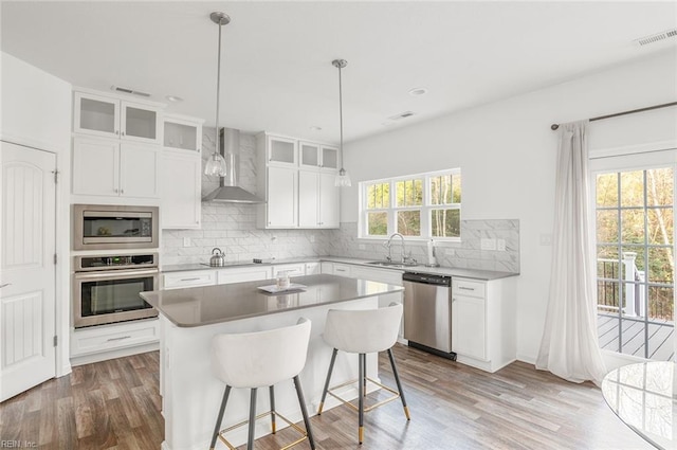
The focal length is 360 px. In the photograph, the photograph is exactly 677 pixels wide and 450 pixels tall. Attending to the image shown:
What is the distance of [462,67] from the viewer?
9.90ft

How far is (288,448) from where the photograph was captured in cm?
216

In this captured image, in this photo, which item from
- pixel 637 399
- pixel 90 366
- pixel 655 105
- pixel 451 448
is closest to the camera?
pixel 637 399

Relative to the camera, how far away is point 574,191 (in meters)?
3.21

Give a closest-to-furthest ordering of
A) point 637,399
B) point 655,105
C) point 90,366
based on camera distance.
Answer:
point 637,399 → point 655,105 → point 90,366

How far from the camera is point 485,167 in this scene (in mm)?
4000

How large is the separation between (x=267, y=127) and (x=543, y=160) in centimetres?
335

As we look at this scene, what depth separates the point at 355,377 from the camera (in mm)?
2875

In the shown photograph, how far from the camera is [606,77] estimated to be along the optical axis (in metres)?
3.11

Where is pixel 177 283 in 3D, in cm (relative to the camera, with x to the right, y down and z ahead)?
(-184, 66, 408)

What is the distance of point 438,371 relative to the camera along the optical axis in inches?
134

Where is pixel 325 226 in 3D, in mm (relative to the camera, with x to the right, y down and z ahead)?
(-213, 17, 5785)

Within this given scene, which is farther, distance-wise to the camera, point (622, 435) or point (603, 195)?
point (603, 195)

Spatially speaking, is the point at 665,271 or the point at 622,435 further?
the point at 665,271

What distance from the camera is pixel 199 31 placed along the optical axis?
2455 millimetres

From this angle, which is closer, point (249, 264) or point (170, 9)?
point (170, 9)

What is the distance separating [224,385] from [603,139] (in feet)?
11.8

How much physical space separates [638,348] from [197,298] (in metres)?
3.58

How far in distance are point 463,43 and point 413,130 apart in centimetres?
213

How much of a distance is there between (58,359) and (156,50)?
2.85m

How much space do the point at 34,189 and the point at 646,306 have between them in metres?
5.25

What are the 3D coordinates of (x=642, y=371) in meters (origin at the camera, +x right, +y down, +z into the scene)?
(1.48, 0.71, 1.74)

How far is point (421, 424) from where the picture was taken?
2453 millimetres
